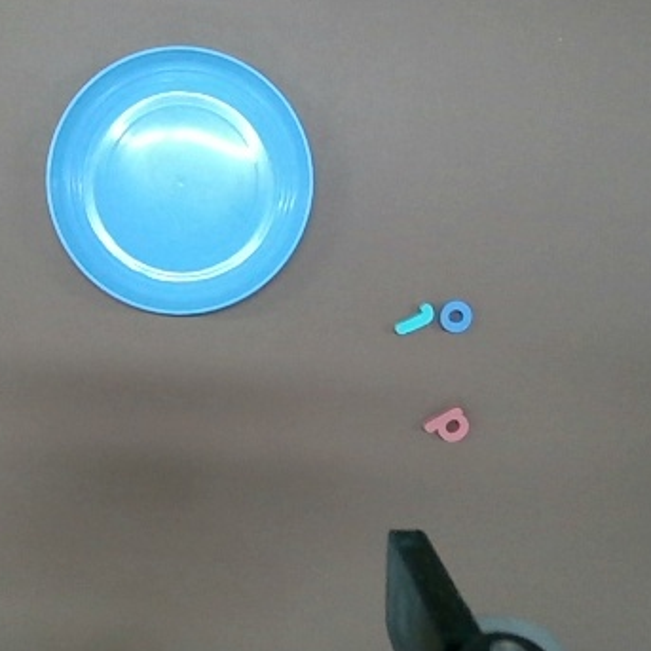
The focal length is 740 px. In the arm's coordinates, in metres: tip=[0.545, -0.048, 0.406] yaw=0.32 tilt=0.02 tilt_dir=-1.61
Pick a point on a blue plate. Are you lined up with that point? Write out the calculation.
Blue plate: pixel (181, 166)
Where the gripper would land: (208, 295)
Error right in the image: about -0.019 m
Error up in the image: about 0.098 m
Image right, in the arm's axes = (cos(yaw), sin(yaw)) = (cos(0.32), sin(0.32)) = (0.949, 0.315)
Image up, in the arm's axes = (-sin(yaw), cos(yaw)) = (-0.315, 0.949)
Move = error right * image right + error up * image up = -0.019 * (0.949, 0.315) + 0.098 * (-0.315, 0.949) = (-0.049, 0.087) m
New position = tip + move = (0.545, -0.048) + (-0.049, 0.087) = (0.496, 0.039) m
Distance to move = sqrt((-0.049)^2 + 0.087^2) = 0.100 m
Lined up (within 0.02 m)? 0.100 >= 0.02, so no
